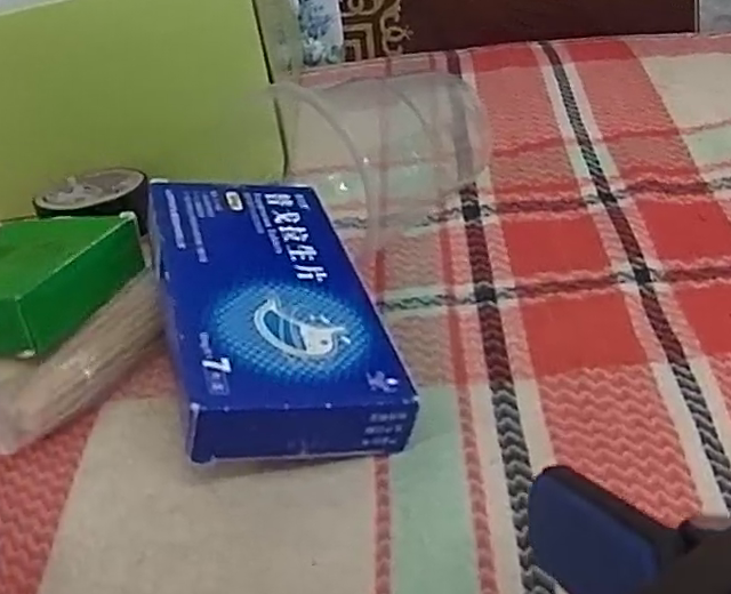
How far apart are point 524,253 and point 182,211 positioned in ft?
0.37

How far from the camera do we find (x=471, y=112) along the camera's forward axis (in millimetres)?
362

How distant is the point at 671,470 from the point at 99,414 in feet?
0.51

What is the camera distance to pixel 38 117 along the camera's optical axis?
1.016 ft

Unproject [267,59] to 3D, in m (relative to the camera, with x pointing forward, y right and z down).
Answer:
(0.304, -0.035, -0.087)

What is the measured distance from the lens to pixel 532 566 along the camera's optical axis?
0.582ft

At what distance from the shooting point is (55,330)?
0.794ft

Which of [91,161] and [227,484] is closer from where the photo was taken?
[227,484]

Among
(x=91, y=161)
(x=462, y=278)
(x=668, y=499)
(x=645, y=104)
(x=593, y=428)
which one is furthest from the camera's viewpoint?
(x=645, y=104)

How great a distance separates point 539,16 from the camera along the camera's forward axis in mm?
452

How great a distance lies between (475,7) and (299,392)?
1.047ft

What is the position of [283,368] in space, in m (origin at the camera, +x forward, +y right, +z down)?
(0.205, -0.020, 0.017)

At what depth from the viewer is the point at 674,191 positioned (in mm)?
297

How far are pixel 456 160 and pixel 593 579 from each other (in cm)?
23.8

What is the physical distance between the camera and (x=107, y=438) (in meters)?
0.22

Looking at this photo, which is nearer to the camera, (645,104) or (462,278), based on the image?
(462,278)

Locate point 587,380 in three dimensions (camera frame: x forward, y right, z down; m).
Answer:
(0.226, 0.061, 0.023)

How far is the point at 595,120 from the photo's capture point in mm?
347

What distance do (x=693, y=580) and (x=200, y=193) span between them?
0.21 meters

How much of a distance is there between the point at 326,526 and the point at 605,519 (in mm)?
94

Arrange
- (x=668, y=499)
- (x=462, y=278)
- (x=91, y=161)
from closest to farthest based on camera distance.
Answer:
(x=668, y=499) < (x=462, y=278) < (x=91, y=161)

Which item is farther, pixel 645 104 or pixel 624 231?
pixel 645 104

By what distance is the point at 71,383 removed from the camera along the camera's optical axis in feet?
0.76
